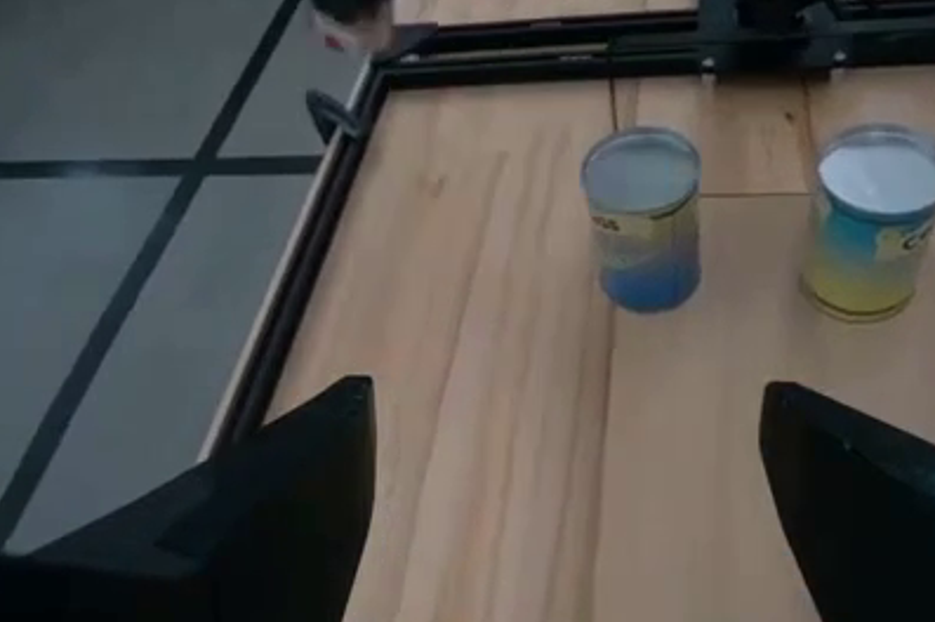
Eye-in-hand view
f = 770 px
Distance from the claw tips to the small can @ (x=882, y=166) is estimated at 14.5 in.
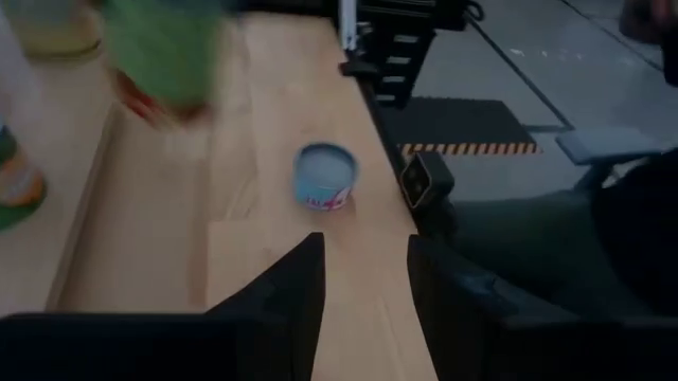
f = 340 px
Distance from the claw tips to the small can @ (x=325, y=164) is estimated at 9.4 in.
